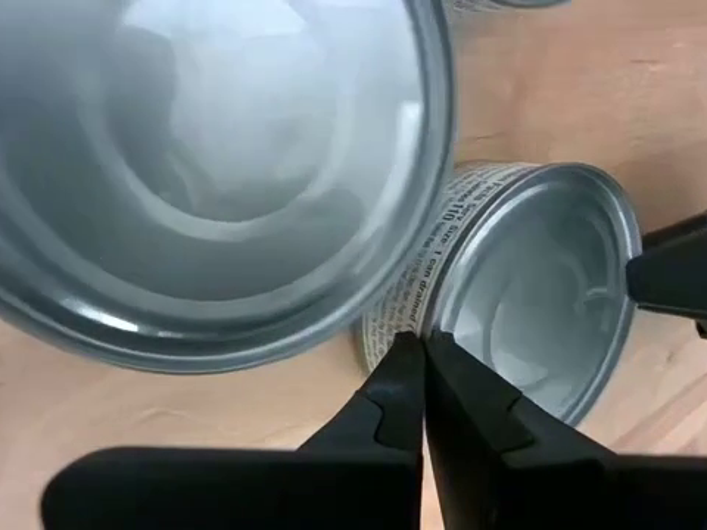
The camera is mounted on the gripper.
Work out how far the point at (102, 370) is from the camera's viewpoint.
10 centimetres.
Estimate the distance that separates the point at (277, 421) and the point at (134, 318).
7 centimetres.
What's the difference between how far the point at (594, 423) is and how far the point at (134, 318) is from the camera?
15 centimetres.
What is the distance between the point at (594, 423) and the point at (102, 370), measured point to point?
21 centimetres.
Which is nearer to us in this shot, the point at (682, 373) or the point at (460, 36)?
The point at (460, 36).
Distance between the point at (491, 320) and the point at (460, 36) please
8 centimetres.
How far from the camera would you say the point at (277, 421) is?
13 centimetres.
Range to the point at (491, 320)?
12 centimetres.
